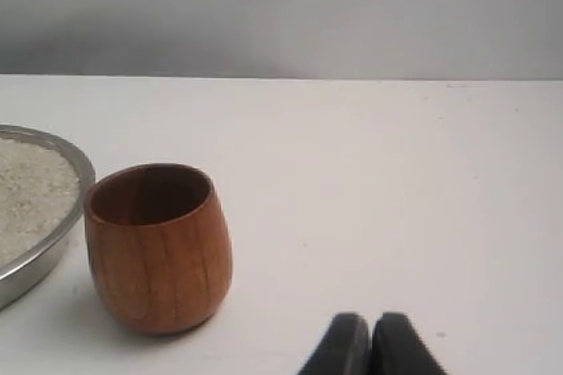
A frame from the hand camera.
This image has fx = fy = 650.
How about the cup at [156, 247], does it exceed 6 inches across?
no
What is the Euclidean distance between the plate at [11, 285] and the cup at [156, 247]?
4.0 inches
Where along the depth axis is the plate at [11, 285], counting from the camera?
14.3 inches
